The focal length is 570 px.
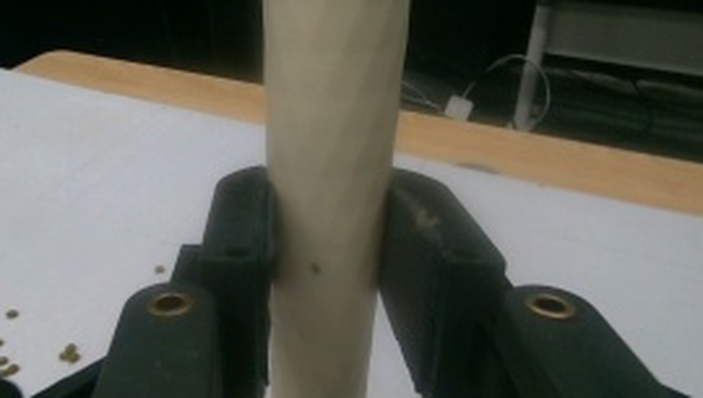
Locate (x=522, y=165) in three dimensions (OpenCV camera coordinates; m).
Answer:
(0.127, -0.026, 0.448)

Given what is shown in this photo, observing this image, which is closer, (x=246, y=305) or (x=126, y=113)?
(x=246, y=305)

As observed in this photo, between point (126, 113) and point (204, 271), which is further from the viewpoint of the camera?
point (126, 113)

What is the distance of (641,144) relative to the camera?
1.685 meters

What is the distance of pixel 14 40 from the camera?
1.142 m

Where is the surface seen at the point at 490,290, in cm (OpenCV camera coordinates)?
(1.8, 1.2, 7.9)

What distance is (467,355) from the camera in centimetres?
8.1

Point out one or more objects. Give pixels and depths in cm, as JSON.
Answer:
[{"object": "red-tipped handle", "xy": [334, 84], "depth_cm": 8.3}]

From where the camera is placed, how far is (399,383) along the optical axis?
272mm

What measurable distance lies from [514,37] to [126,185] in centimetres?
147.9

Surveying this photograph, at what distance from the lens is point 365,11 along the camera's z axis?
0.079m

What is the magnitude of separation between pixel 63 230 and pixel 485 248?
1.155 feet

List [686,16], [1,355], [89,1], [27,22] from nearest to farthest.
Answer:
[1,355]
[27,22]
[89,1]
[686,16]

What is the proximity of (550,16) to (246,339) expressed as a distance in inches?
66.08

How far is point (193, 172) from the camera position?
1.360 feet

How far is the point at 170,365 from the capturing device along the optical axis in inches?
2.34

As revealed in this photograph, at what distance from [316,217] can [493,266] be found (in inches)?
1.14

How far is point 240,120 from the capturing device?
476 millimetres
